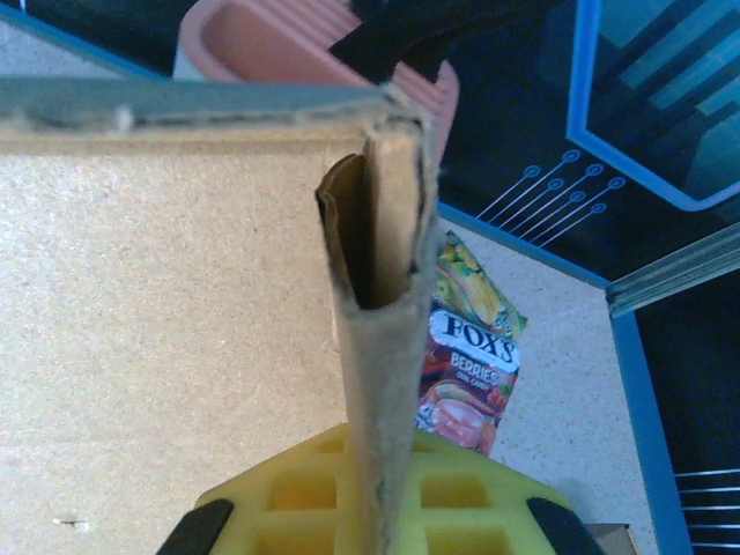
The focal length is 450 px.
The real-world distance between point (x=470, y=273) and point (x=454, y=257) is approximately 2.2 cm.
Of point (x=711, y=385) and point (x=467, y=302), the more remote from the camera is point (x=711, y=385).
Point (x=711, y=385) and point (x=464, y=332) sit about 38.6 cm from each other.
Of point (x=464, y=332) and point (x=638, y=141), the camera is closer to point (x=464, y=332).
The image puts point (x=470, y=273) at a depth of 44.8 cm.
The real-world distance between point (x=671, y=115) and point (x=638, y=141) is approximately 3.7 cm.
